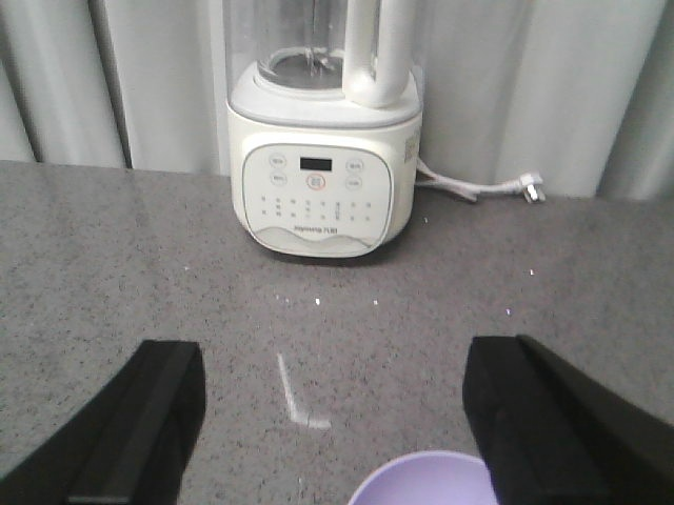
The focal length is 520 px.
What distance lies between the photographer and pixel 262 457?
1.299 ft

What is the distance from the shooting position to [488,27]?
0.60 meters

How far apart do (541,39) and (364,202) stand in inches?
11.97

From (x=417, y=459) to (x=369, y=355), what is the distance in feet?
0.48

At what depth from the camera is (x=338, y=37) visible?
513 millimetres

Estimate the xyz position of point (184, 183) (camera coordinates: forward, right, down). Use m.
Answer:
(0.710, -0.208, -0.070)

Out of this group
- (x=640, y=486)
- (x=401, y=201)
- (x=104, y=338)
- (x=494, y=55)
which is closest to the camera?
(x=640, y=486)

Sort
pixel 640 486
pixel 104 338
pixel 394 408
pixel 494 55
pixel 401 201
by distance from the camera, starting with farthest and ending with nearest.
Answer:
pixel 494 55 → pixel 401 201 → pixel 104 338 → pixel 394 408 → pixel 640 486

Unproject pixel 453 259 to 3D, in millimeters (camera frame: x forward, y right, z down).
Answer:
(588, 130, 27)

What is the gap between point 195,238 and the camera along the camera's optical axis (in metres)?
0.61

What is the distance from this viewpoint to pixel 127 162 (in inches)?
29.30

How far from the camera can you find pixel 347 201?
513 millimetres

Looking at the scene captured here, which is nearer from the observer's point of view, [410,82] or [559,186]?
[410,82]

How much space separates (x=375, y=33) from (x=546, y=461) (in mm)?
472

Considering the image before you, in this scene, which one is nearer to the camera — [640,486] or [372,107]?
[640,486]

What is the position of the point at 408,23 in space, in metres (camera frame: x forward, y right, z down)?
(0.449, 0.060, -0.182)

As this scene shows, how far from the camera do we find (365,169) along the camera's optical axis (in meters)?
0.49

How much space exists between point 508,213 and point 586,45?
210 mm

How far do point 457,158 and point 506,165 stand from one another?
0.217ft

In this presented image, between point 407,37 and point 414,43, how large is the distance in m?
0.04

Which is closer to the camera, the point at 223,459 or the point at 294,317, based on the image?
the point at 223,459

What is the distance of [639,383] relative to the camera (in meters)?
0.46

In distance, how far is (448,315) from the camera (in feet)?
1.70
